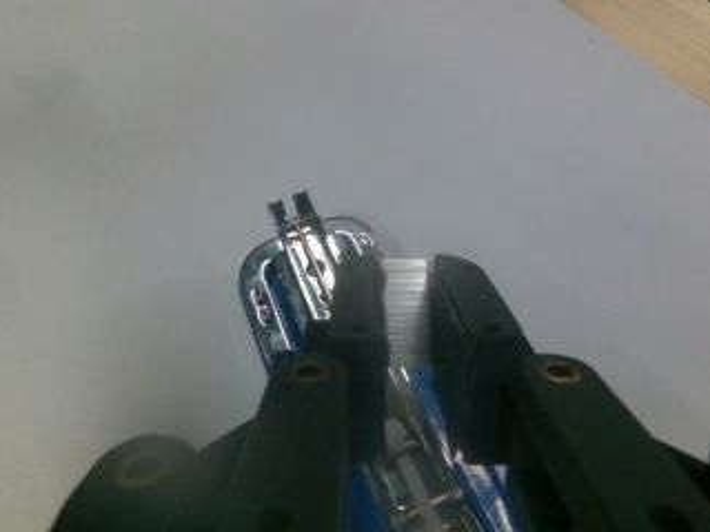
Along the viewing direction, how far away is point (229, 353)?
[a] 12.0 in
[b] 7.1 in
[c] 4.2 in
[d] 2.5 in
b
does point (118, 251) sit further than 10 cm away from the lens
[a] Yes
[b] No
a
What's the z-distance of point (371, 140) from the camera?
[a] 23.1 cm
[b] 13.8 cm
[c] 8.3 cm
a
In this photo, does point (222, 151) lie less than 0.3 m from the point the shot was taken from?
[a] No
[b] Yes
b
